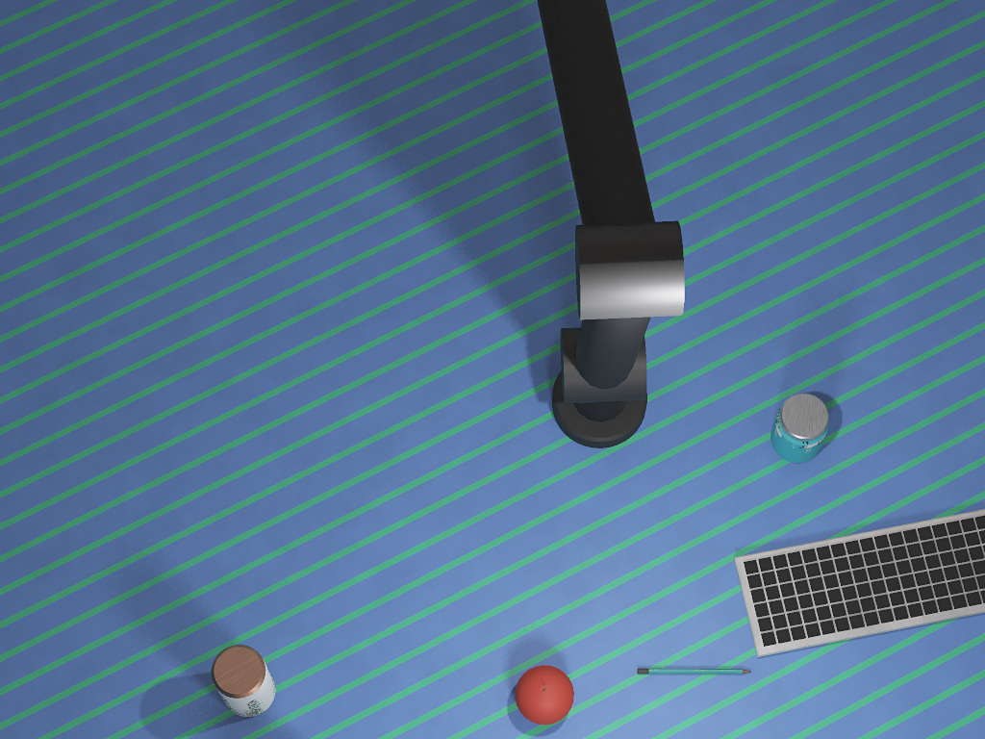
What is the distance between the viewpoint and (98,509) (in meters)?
2.867

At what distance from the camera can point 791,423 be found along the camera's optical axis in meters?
2.792

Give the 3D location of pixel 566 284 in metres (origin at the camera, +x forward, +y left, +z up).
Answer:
(2.968, -0.099, 0.114)

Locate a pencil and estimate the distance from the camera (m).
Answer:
[693,671], 2.778 m

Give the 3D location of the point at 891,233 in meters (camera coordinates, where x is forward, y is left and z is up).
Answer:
(2.988, -0.539, 0.184)

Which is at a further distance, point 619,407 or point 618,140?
point 619,407

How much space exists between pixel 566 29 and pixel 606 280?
1.048 feet

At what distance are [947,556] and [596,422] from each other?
47.8cm

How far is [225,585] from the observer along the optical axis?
283.0 centimetres

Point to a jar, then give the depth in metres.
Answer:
(799, 427), 2.791 metres

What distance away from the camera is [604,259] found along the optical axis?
7.096 feet

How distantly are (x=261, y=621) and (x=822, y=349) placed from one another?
81.8 centimetres

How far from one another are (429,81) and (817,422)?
73.9cm

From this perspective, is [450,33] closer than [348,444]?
No

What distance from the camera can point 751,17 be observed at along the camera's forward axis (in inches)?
122.23

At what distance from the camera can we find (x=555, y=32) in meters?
2.337

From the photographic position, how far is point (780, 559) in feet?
9.238

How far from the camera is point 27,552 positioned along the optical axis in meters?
2.848

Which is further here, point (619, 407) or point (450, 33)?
point (450, 33)
